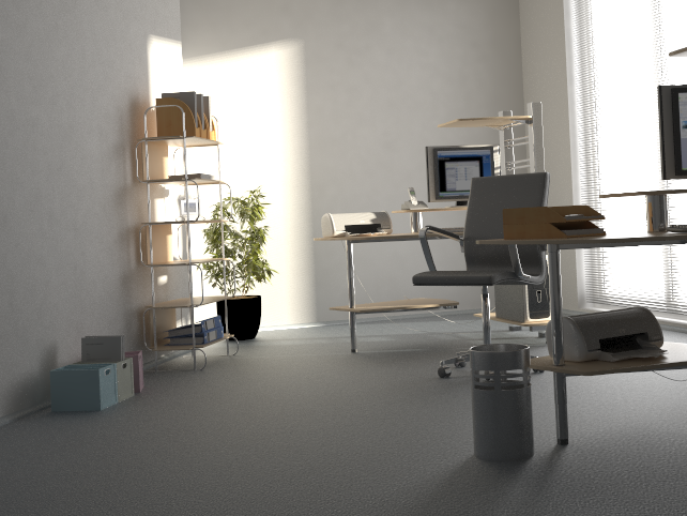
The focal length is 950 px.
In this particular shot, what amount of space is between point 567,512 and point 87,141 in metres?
3.59

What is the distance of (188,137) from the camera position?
5.66m

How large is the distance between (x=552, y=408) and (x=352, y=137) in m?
4.23

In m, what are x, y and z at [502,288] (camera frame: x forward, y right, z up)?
(6.25, 1.05, -0.20)

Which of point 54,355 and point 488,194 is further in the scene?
point 488,194

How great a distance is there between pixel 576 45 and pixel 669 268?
81.2 inches

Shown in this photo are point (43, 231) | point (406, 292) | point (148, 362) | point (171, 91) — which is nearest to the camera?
point (43, 231)

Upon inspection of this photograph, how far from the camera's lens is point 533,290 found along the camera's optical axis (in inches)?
234

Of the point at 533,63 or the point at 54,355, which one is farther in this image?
the point at 533,63

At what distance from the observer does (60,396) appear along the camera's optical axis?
462 cm

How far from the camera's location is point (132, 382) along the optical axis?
492cm

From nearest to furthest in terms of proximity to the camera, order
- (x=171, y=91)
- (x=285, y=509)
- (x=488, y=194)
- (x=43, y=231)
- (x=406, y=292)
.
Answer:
(x=285, y=509) → (x=43, y=231) → (x=488, y=194) → (x=171, y=91) → (x=406, y=292)

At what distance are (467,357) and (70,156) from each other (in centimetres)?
233

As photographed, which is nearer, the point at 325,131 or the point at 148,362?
the point at 148,362

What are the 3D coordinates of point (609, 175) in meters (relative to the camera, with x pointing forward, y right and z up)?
(7.24, 2.07, 0.64)

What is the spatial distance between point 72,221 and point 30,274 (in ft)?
1.64

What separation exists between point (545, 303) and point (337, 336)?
1.67 meters

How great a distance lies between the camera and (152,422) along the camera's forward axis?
4222 millimetres

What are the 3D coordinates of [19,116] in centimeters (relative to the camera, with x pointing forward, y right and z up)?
(461, -153, 68)

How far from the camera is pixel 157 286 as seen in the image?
6.13 m

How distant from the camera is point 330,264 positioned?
778 cm

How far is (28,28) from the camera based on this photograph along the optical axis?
470 cm

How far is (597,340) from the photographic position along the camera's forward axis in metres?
3.39
